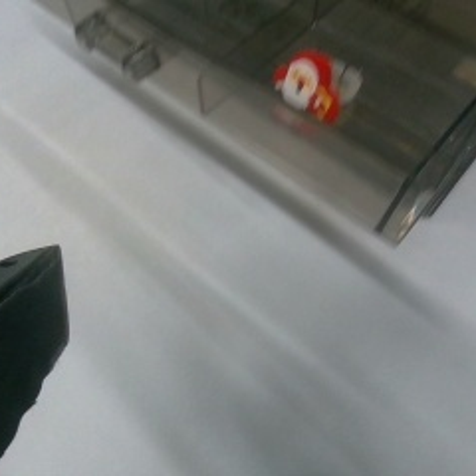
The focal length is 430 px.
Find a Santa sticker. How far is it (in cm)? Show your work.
Position in the image: (318, 84)
Endpoints: (280, 67), (350, 99)
Span in the image = sqrt((350 - 280)**2 + (99 - 67)**2) = 77 px
True span ~ 2.5 cm
Distance = focal length * true span / span in the image = 430 * 2.5 / 77 = 14.0 cm
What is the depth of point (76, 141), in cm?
23.5
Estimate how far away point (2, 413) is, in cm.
6.0
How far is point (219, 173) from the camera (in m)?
0.226
